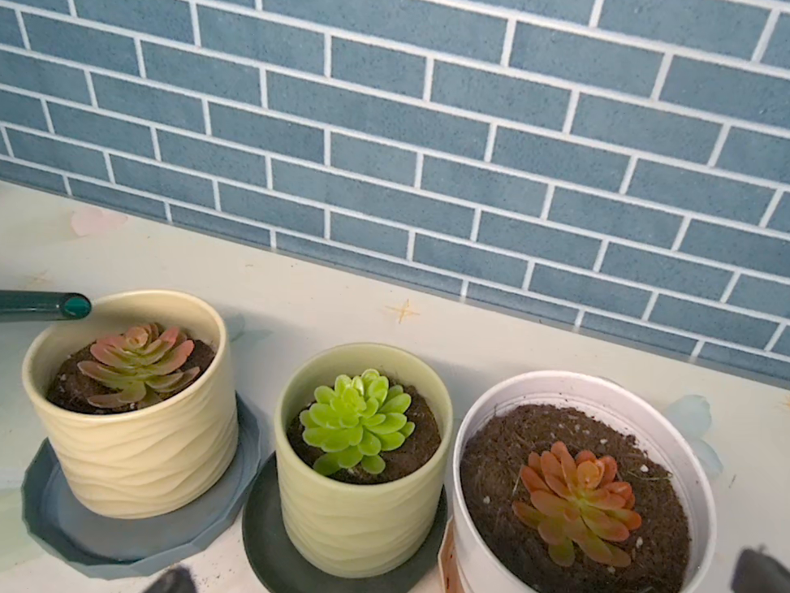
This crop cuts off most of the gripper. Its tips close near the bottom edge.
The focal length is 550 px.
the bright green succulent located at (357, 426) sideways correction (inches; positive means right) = -2.3
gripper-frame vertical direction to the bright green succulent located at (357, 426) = down
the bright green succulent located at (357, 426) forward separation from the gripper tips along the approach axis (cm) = 18.0
